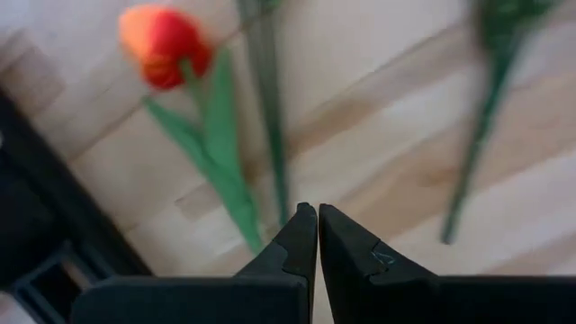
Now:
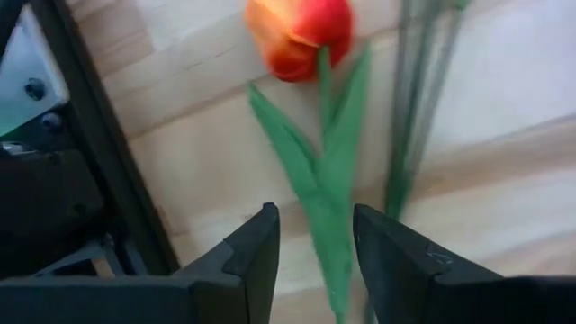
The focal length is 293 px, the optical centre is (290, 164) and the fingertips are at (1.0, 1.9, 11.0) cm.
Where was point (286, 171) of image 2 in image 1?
[193, 160]
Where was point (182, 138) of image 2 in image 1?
[108, 152]
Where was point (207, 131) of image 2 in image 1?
[126, 142]
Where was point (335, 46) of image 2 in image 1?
[193, 55]
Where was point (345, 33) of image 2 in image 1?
[194, 45]
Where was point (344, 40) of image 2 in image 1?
[200, 49]
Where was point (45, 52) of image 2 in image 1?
out of view
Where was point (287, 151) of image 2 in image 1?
[188, 143]
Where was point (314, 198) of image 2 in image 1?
[217, 176]
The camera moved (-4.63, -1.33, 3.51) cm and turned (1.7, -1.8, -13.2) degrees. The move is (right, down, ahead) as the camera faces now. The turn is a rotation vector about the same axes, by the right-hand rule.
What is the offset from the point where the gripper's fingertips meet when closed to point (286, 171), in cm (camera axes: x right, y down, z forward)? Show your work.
Match in image 1: (193, 160)
Lens distortion: small
Corrected for the turn = (193, 160) rotated by (-1.7, 1.8, 13.2) degrees = (206, 148)
Shift in x = 206 - 286 = -80 px
Pixels from centre = 206 - 290 = -84 px
Depth = (focal length * move right - pixels from centre * move ahead) / shift = (293 * (-4.63) - (-84) * 3.51) / (-80) = (-1356.59 - (-294.84)) / (-80) = -1061.75 / (-80) = 13.3 cm
Right of the camera = (x - centre x) * depth / focal length = (286 - 290) * 13.3 / 293 = -0.2 cm
Down from the camera = (y - centre y) * depth / focal length = (171 - 164) * 13.3 / 293 = 0.3 cm
From the fingertips = (right, down, depth) - fingertips = (-0.2, 0.3, 13.3) - (1.0, 1.9, 11.0) = (-1.2, -1.6, 2.3) cm
Between the fingers? no
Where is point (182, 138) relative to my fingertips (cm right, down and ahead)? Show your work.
Match in image 1: (108, 152)
Lens distortion: small
Corrected for the turn = (108, 152) rotated by (-1.7, 1.8, 13.2) degrees = (127, 121)
Shift in x = 127 - 182 = -55 px
Pixels from centre = 127 - 290 = -163 px
Depth = (focal length * move right - pixels from centre * move ahead) / shift = (293 * (-4.63) - (-163) * 3.51) / (-55) = (-1356.59 - (-572.13)) / (-55) = -784.46 / (-55) = 14.3 cm
Right of the camera = (x - centre x) * depth / focal length = (182 - 290) * 14.3 / 293 = -5.3 cm
Down from the camera = (y - centre y) * depth / focal length = (138 - 164) * 14.3 / 293 = -1.3 cm
From the fingertips = (right, down, depth) - fingertips = (-5.3, -1.3, 14.3) - (1.0, 1.9, 11.0) = (-6.3, -3.2, 3.3) cm
Between the fingers? no
